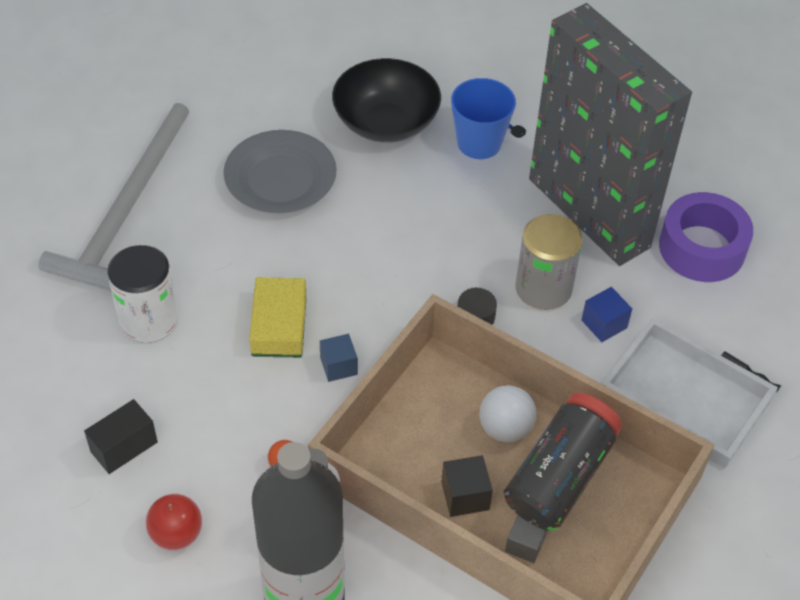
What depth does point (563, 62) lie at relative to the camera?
1.688 meters

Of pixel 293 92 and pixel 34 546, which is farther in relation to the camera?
pixel 293 92

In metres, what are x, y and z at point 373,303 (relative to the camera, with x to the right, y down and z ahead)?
(-0.034, 0.004, 1.759)

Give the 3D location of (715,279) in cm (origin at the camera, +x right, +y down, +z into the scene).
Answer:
(41.1, -2.7, 178.8)

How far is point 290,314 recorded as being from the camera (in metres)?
1.699

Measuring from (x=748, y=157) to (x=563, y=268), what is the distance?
0.408m

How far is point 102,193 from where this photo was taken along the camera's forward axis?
186.1 centimetres

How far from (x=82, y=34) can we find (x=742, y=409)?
3.621 feet

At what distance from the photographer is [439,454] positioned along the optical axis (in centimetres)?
162.2

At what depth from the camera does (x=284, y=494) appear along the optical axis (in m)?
1.278

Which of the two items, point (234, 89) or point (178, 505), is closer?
point (178, 505)

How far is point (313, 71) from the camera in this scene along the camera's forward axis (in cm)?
201.4

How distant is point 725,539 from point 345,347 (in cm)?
49.9

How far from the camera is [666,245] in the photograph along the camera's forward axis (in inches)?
70.61

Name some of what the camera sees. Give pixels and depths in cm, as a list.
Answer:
- cap (479, 303): 172.6 cm
- jar (563, 461): 148.6 cm

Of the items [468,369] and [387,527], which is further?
[468,369]

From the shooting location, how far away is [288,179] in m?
1.879

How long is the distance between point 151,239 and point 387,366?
0.398 meters
